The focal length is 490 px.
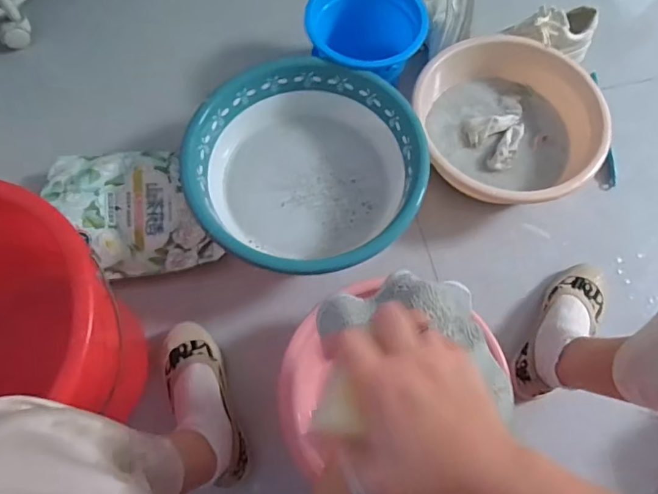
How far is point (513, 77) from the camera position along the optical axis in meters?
0.921

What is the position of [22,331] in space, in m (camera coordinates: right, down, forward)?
(-0.484, 0.134, 0.791)

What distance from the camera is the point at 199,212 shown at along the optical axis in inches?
27.52

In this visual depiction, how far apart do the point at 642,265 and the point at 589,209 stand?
127 millimetres

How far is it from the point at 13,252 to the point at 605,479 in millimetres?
954

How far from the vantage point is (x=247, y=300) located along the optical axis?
850 millimetres

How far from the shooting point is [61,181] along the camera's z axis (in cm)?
79.0

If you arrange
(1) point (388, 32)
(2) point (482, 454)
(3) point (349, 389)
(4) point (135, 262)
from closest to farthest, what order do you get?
(2) point (482, 454)
(3) point (349, 389)
(4) point (135, 262)
(1) point (388, 32)

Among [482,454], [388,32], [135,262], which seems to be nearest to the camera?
[482,454]

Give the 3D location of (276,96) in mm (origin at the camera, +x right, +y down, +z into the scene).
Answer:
(-93, -269, 876)

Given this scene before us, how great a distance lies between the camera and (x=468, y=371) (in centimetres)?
29.8

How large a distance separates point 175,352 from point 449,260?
1.510 ft

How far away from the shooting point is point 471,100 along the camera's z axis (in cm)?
89.7

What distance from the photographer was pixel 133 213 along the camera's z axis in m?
0.816

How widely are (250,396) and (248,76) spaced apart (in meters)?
0.540

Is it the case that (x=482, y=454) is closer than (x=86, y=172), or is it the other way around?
(x=482, y=454)

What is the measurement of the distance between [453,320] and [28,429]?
0.314m

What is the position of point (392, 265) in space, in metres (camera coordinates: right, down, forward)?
(0.106, 0.030, 0.808)

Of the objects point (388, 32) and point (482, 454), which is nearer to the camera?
point (482, 454)

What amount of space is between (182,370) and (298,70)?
0.513 metres

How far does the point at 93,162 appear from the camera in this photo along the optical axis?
83.8 cm

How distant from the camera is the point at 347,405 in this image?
0.290 m

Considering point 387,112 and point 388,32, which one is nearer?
point 387,112
